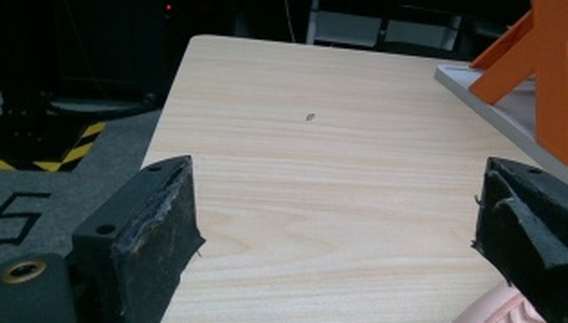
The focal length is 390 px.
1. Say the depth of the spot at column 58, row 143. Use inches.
52.9 inches
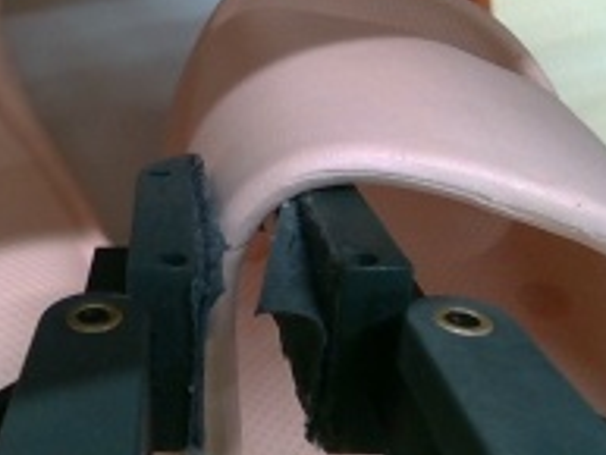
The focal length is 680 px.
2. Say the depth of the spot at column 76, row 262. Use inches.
5.7 inches
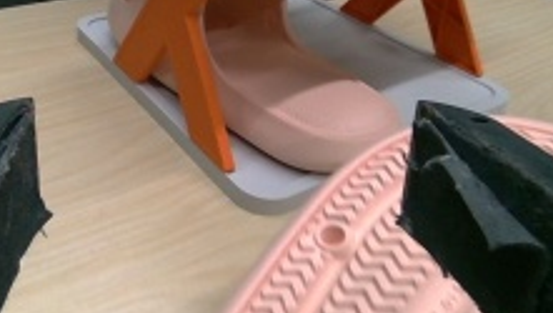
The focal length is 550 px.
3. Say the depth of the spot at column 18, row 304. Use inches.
9.1 inches
